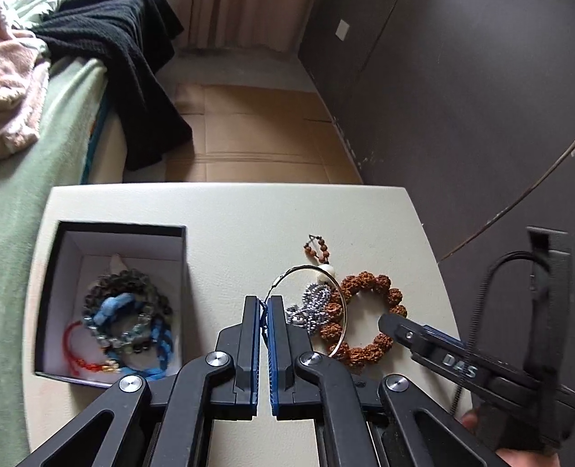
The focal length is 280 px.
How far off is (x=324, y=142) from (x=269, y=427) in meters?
1.04

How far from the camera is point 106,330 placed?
16.1 cm

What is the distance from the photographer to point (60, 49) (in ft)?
1.01

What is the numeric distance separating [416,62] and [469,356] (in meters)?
0.85

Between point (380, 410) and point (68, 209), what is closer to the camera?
point (380, 410)

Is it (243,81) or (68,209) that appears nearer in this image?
(68,209)

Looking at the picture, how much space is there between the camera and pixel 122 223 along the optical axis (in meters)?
0.17

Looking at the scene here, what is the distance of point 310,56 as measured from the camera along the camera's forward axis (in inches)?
51.09

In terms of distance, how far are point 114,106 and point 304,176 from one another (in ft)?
2.10

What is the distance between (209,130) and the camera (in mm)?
945

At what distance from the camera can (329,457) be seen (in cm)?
4.4

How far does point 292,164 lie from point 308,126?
0.847 feet

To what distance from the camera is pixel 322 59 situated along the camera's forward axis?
3.871 ft

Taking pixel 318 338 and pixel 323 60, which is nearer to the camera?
pixel 318 338

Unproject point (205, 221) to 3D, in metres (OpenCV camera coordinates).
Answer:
(-0.078, -0.011, 0.256)

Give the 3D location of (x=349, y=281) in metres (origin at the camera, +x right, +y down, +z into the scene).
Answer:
(0.058, 0.045, 0.253)

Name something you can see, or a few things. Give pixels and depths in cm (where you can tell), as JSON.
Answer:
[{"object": "dark wall", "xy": [462, 76], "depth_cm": 52.8}, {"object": "white table", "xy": [241, 225], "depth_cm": 26.5}, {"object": "brown rudraksha bead bracelet", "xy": [367, 316]}, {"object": "black jewelry box", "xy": [113, 305], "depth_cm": 16.0}, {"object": "silver filigree pendant", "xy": [313, 305], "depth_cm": 23.9}, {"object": "thin silver hoop", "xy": [306, 271]}]

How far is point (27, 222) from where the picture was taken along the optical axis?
199 mm
